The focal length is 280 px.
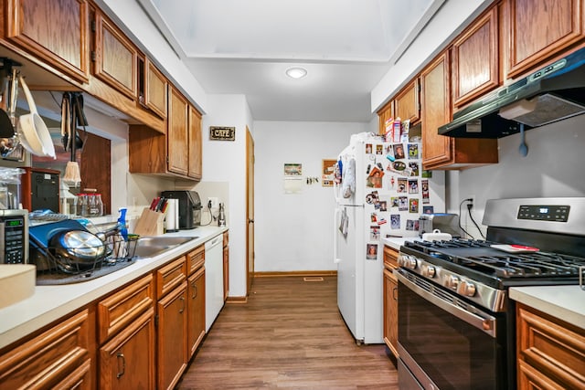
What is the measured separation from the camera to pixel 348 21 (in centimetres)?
212

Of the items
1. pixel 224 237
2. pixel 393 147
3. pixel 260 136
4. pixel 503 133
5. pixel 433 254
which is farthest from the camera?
pixel 260 136

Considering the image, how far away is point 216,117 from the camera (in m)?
3.16

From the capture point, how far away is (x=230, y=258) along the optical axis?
10.3 ft

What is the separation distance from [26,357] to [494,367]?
1369 mm

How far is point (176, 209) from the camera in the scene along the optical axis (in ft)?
8.47

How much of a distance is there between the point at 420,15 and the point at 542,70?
1.06 metres

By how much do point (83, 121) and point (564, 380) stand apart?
2.10 m

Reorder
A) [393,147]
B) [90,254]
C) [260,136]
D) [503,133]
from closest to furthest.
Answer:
[90,254]
[503,133]
[393,147]
[260,136]

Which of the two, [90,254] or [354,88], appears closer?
[90,254]

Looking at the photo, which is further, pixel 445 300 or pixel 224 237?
pixel 224 237

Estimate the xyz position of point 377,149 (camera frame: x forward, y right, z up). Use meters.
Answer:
(2.09, 0.64, 0.35)

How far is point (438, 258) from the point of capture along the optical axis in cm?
128

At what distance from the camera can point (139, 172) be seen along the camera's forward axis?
2248 millimetres

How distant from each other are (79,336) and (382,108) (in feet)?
9.54

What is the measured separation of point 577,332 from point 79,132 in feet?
8.15

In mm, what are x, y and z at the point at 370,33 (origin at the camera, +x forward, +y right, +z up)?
(2211, 625, 1294)

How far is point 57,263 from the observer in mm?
1026

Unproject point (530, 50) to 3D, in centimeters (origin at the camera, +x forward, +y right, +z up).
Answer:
(123, 106, 64)

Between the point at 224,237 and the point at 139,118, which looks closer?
the point at 139,118

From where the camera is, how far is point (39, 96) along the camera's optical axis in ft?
4.57

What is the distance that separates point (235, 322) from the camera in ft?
8.46

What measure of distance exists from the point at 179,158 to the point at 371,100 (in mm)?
2141
